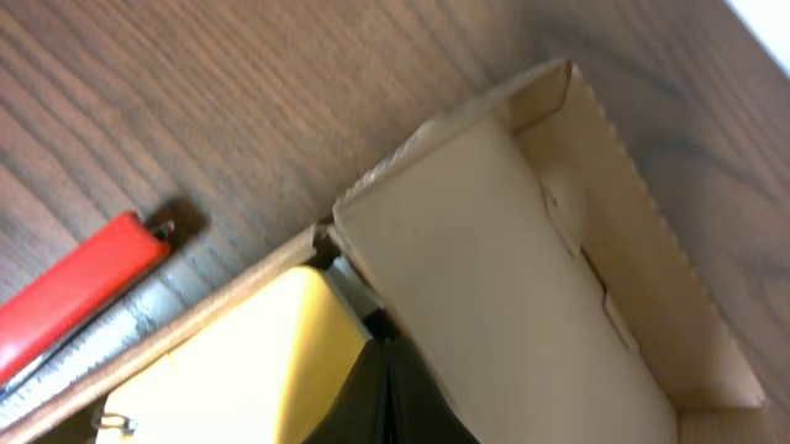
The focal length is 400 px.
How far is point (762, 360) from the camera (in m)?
0.244
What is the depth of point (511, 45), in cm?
21.2
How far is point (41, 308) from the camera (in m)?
0.141
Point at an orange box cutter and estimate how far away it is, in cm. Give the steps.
Position in the image: (69, 294)
Edge pixels: (51, 269), (92, 316)
Span in the image = √((92 − 51)² + (316 − 269)²) = 62 px
Real span ≈ 2.2 cm
Depth = focal length × real span / span in the image = 400 × 2.2 / 62 = 14.2 cm
